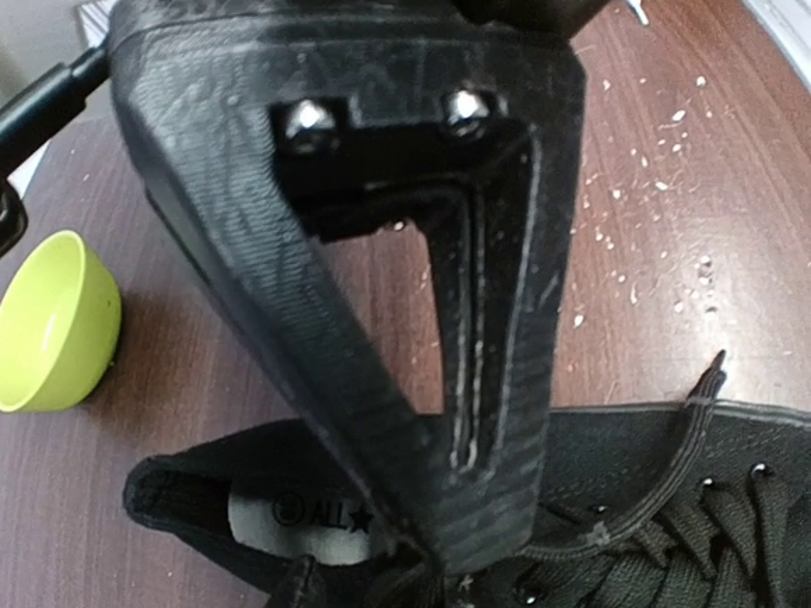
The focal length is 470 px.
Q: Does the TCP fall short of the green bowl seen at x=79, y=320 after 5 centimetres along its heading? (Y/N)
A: Y
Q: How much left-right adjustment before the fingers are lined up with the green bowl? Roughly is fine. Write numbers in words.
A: Left by sixteen centimetres
